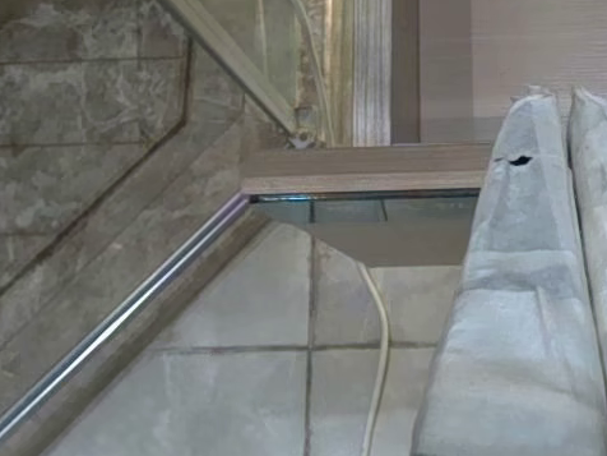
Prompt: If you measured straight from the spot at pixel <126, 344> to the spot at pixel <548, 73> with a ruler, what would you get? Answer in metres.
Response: ~0.394 metres

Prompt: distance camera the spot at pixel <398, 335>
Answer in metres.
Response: ~0.652 metres

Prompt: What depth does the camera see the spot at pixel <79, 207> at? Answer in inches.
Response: ~27.9 inches

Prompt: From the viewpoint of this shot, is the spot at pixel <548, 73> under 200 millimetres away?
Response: No

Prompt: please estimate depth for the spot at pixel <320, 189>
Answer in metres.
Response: ~0.266 metres

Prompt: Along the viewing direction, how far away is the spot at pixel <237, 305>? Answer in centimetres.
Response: ~68.2 centimetres

